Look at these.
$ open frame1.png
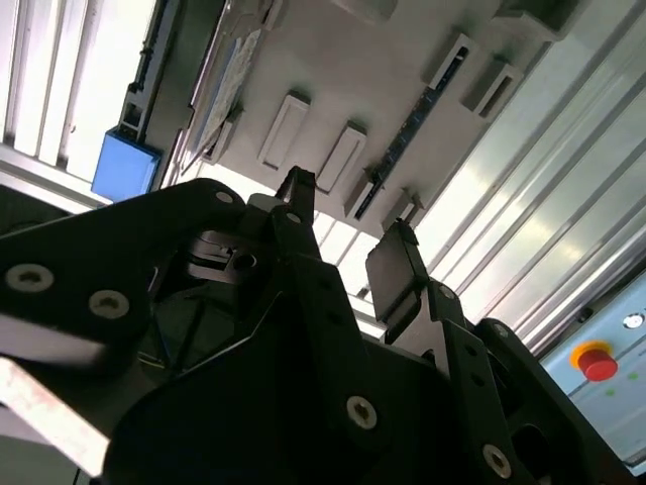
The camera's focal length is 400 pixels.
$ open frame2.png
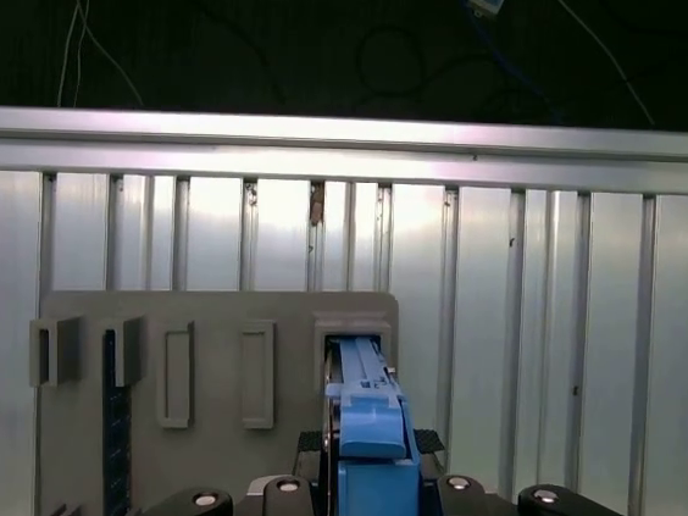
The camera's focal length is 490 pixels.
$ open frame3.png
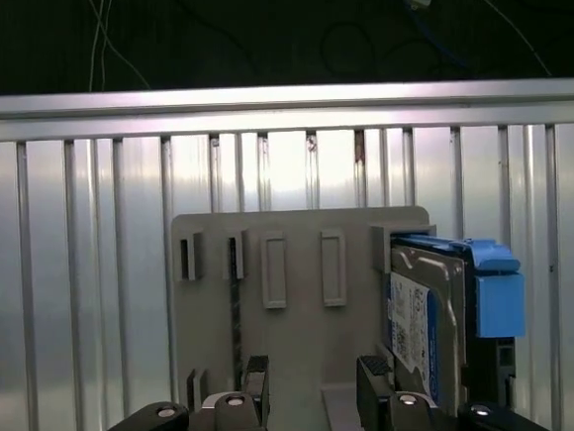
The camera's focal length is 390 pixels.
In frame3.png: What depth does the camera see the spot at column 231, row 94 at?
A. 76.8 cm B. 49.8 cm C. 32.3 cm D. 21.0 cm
C.
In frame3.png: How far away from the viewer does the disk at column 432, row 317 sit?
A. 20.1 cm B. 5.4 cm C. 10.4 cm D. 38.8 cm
A.
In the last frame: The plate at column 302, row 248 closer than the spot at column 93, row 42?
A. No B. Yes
B.
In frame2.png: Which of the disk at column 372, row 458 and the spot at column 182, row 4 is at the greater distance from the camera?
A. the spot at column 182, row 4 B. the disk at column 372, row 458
A.
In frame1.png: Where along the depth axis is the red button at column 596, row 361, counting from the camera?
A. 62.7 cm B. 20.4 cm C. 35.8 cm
C.
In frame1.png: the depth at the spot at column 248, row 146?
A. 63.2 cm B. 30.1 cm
B.
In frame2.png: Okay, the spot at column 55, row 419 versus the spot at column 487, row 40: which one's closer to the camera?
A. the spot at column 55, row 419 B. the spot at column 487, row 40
A.
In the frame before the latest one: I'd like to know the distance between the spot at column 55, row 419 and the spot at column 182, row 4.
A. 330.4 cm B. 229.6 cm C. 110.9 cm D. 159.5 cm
C.
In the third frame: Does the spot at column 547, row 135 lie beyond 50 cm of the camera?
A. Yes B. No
B.
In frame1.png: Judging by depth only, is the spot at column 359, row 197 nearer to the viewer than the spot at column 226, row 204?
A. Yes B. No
B.
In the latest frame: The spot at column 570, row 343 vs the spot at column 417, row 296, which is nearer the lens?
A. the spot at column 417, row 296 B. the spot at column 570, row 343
A.
